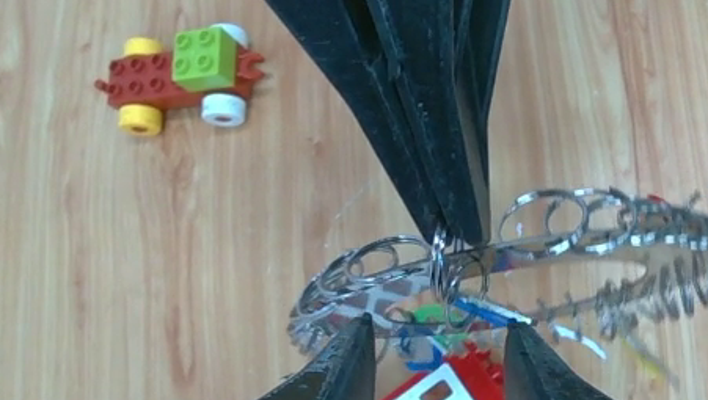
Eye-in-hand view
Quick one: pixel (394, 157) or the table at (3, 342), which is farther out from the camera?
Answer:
The table at (3, 342)
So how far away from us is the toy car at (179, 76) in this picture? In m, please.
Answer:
0.442 meters
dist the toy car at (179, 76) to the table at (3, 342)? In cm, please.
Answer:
23.2 centimeters
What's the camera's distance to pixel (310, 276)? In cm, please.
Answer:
42.6 centimeters
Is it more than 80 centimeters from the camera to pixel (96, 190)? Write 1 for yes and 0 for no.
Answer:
0
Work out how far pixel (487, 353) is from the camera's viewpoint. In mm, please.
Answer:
362 millimeters
